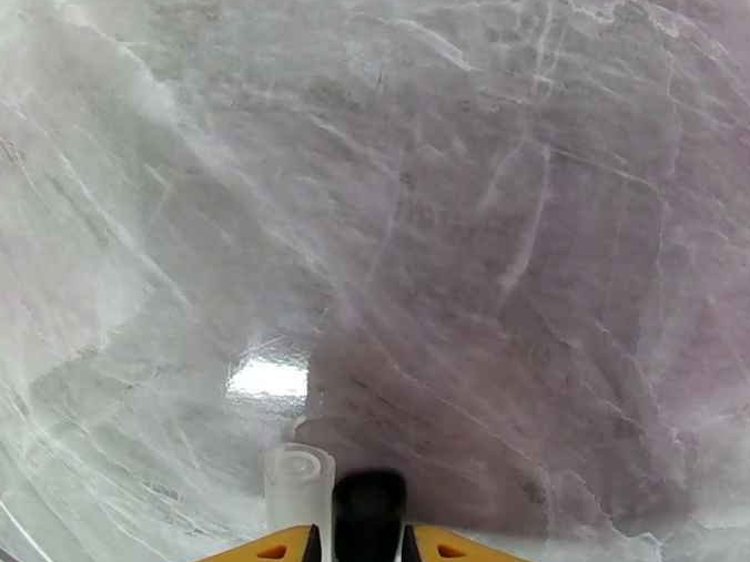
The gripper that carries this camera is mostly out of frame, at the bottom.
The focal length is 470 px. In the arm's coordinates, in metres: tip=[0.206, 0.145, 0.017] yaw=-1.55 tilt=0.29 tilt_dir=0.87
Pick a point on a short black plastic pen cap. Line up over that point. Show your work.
Short black plastic pen cap: at (370, 531)
Where the gripper would land: (369, 542)
Gap right in the image ≈ 0.000 m
Gap up in the image ≈ 0.004 m
Image right, in the arm's axes = (cos(yaw), sin(yaw)) = (cos(-1.55), sin(-1.55)) = (0.021, -1.000)
Image up, in the arm's axes = (-sin(yaw), cos(yaw)) = (1.000, 0.021)
Move = gap right × image right + gap up × image up = 0.000 × (0.021, -1.000) + 0.004 × (1.000, 0.021) = (0.004, 0.000) m
Goal = tip + move = (0.206, 0.145) + (0.004, 0.000) = (0.210, 0.145) m
Length of the move = √(0.004² + 0.000²) = 0.004 m
Lined up before moving (within 0.02 m)? 0.004 < 0.02, so yes
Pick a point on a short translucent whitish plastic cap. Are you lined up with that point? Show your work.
Short translucent whitish plastic cap: at (296, 489)
Where the gripper would land: (369, 542)
Gap right in the image ≈ -0.018 m
Gap up in the image ≈ 0.007 m
Image right, in the arm's axes = (cos(yaw), sin(yaw)) = (cos(-1.55), sin(-1.55)) = (0.021, -1.000)
Image up, in the arm's axes = (-sin(yaw), cos(yaw)) = (1.000, 0.021)
Move = gap right × image right + gap up × image up = -0.018 × (0.021, -1.000) + 0.007 × (1.000, 0.021) = (0.007, 0.018) m
Goal = tip + move = (0.206, 0.145) + (0.007, 0.018) = (0.213, 0.163) m
Length of the move = √(0.007² + 0.018²) = 0.019 m
Lined up (within 0.02 m)? 0.019 < 0.02, so yes
